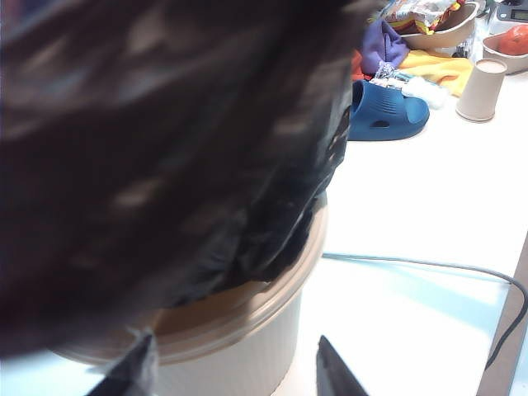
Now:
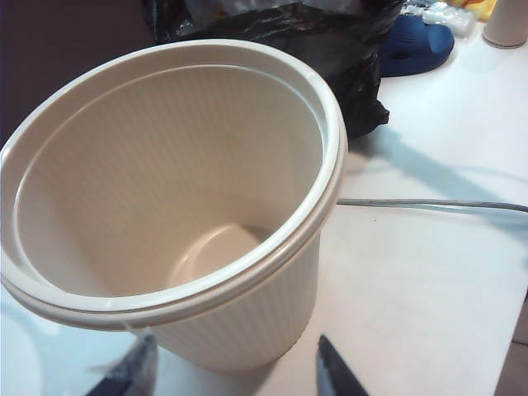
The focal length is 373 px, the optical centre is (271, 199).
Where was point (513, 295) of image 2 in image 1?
[478, 352]
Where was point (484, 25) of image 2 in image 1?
[457, 100]
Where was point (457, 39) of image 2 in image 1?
[432, 111]
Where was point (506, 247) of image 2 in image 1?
[472, 306]
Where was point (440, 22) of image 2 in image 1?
[418, 96]
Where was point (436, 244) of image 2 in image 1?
[408, 300]
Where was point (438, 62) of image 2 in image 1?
[414, 131]
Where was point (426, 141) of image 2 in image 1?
[402, 202]
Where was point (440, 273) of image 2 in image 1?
[411, 328]
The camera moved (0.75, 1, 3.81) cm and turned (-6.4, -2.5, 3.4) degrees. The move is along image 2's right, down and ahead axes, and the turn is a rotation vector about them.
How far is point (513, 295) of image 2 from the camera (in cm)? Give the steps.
Same point in image 1: (478, 352)
Lens distortion: small
Without the rotation = (478, 352) rotated by (6.4, 2.5, -3.4) degrees = (499, 296)
Parallax in x = 499 - 513 = -14 px
Pixels from centre = 499 - 271 = 228 px
Depth = (focal length * move right - pixels from centre * move ahead) / parallax = (373 * 0.75 - 228 * 3.81) / (-14) = (279.75 - 868.68) / (-14) = -588.93 / (-14) = 42.1 cm
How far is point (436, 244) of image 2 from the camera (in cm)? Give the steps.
Same point in image 1: (408, 300)
Lens distortion: small
Without the rotation = (408, 300) rotated by (6.4, 2.5, -3.4) degrees = (428, 249)
Parallax in x = 428 - 436 = -8 px, too small to triangulate
Depth ≈ 46.4 cm
